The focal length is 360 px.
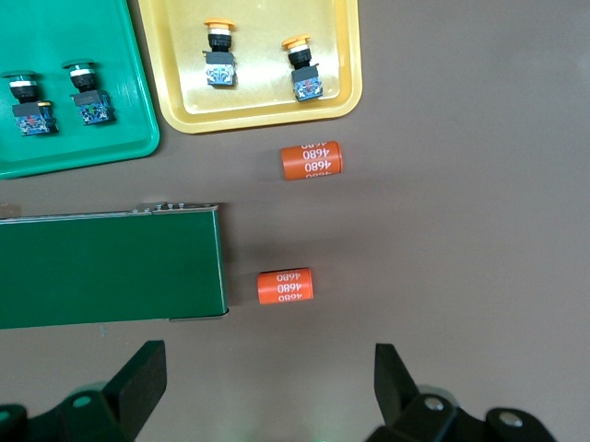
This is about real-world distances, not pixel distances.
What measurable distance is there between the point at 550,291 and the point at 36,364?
0.864 meters

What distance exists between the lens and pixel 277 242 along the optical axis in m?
0.548

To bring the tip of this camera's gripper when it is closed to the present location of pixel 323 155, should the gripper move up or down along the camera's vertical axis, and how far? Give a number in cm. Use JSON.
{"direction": "up", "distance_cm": 15.0}

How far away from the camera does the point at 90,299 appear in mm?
480

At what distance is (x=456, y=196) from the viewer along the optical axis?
542 millimetres

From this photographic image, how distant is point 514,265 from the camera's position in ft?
1.897

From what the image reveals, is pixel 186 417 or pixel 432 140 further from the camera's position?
pixel 186 417

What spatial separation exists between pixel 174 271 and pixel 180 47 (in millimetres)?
298

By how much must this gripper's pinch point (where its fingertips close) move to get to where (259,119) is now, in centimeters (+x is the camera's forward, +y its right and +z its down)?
(31.2, -4.0, -19.8)

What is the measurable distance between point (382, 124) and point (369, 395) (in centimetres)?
46.5

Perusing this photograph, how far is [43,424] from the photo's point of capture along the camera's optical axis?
10.2cm

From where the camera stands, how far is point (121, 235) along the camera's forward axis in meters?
0.460

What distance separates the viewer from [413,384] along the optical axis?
11.7 cm

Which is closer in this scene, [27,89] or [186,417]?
[27,89]

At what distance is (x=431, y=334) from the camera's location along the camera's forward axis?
23.82 inches

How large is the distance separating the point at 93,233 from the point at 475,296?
0.585m

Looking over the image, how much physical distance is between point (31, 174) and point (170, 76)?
245 millimetres

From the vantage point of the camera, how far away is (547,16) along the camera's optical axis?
0.480m

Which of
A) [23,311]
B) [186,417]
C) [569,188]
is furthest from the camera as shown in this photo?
[186,417]

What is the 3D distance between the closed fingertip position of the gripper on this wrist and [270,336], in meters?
0.448

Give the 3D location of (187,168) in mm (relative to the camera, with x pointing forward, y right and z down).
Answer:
(511, -157, -77)

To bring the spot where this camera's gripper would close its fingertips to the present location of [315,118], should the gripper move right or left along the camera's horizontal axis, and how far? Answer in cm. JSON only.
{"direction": "right", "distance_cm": 3.5}

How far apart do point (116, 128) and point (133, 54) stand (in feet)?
0.331

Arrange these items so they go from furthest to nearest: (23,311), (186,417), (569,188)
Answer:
(186,417) → (569,188) → (23,311)

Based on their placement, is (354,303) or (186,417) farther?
(186,417)

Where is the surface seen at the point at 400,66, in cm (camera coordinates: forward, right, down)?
(48.8, 14.2, -21.5)

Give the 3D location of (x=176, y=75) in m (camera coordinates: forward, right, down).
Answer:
(0.476, -0.162, -0.198)
